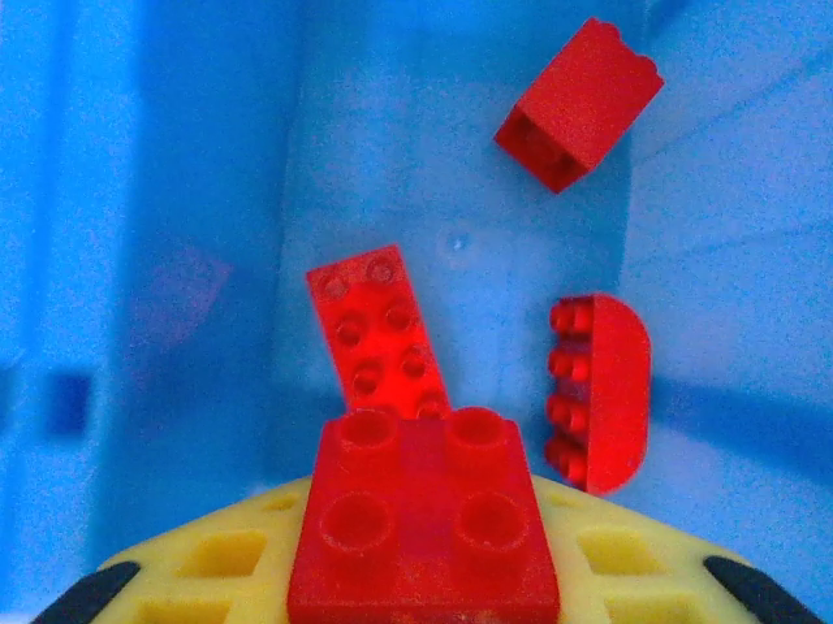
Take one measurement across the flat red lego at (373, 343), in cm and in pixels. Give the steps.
Real size ~ 3.1 cm
Edges: (332, 357), (425, 326)
Apparent size = sqrt((425 - 332)**2 + (357 - 326)**2) = 98 px
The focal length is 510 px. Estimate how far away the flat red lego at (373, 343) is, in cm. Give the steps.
Distance from the camera = focal length * real size / apparent size = 510 * 3.1 / 98 = 16.1 cm
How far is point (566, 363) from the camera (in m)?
0.171
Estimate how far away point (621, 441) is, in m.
0.158
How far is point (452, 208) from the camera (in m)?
0.187
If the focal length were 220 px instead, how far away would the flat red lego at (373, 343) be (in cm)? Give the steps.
Distance from the camera = focal length * real size / apparent size = 220 * 3.1 / 98 = 7.0 cm
